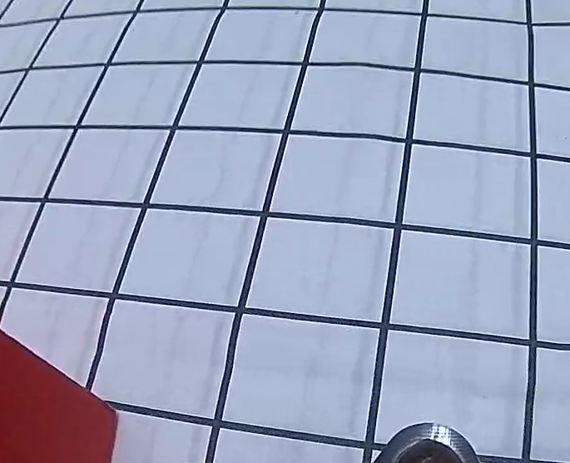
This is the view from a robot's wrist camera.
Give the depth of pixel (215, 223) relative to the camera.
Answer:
About 22.1 cm.
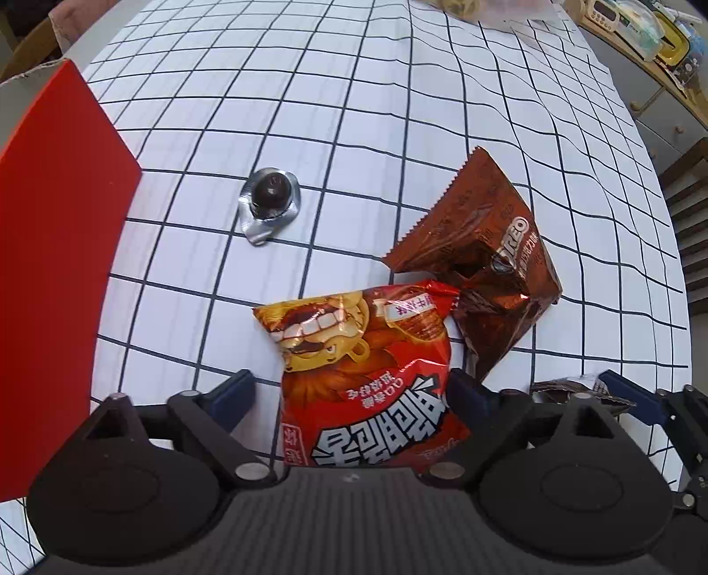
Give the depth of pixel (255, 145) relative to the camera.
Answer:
About 19.6 cm.
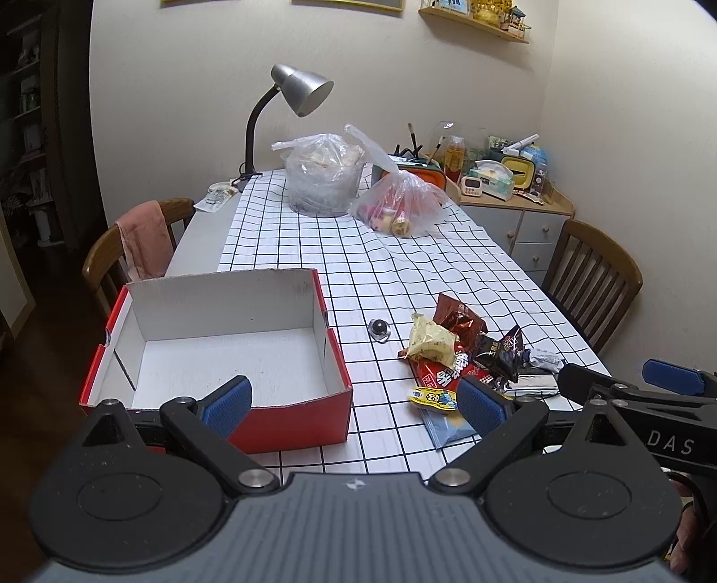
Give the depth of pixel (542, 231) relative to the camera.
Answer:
About 114.4 cm.
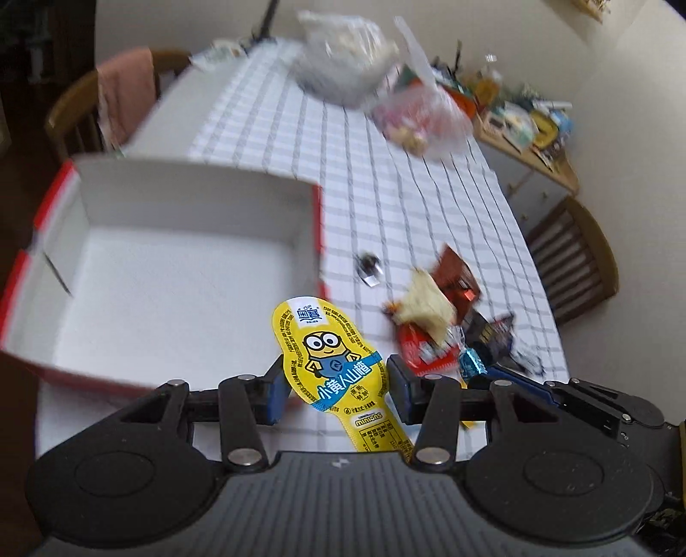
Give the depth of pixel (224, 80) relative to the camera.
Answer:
About 56.3 cm.
